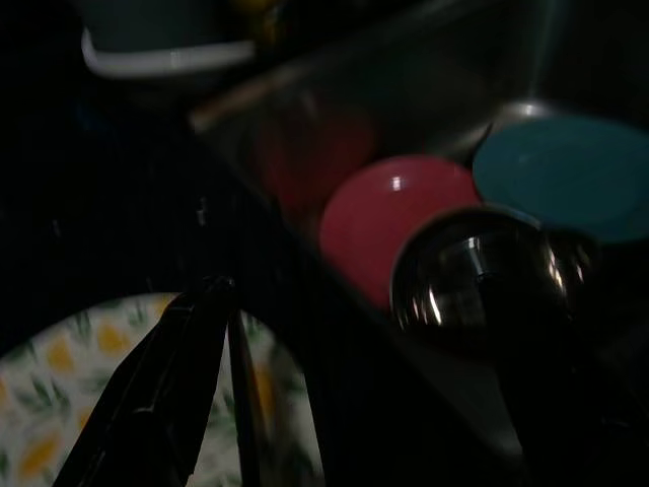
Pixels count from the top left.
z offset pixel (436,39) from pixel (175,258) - 20.6cm
